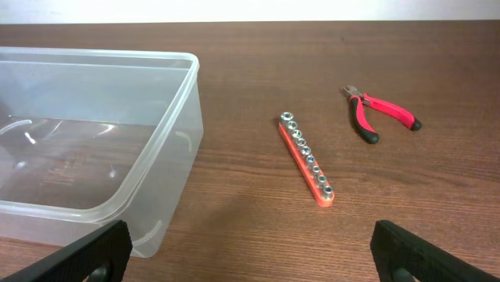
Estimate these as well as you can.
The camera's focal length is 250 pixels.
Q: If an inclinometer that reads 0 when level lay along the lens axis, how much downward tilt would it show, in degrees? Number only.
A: 46
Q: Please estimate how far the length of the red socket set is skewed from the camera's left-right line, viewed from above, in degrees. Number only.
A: 76
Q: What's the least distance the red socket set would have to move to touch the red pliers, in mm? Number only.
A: 72
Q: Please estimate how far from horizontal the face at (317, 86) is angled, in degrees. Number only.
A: 0
